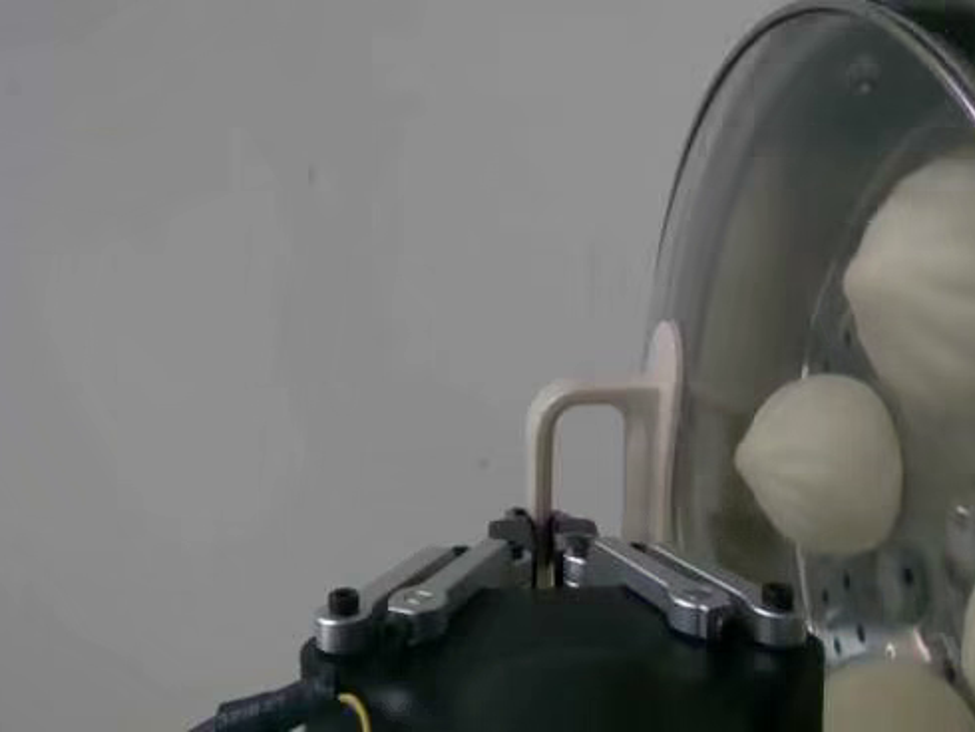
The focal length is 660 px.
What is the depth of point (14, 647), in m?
0.556
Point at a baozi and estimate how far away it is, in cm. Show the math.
Position in the image: (820, 454)
Edge pixels: (780, 388), (877, 543)
Span in the image = √((877 − 780)² + (543 − 388)²) = 183 px
Actual span ≈ 7.2 cm
Distance from the camera = focal length × actual span ÷ span in the image = 660 × 7.2 ÷ 183 = 26.0 cm
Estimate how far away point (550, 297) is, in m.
0.513
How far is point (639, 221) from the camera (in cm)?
50.2
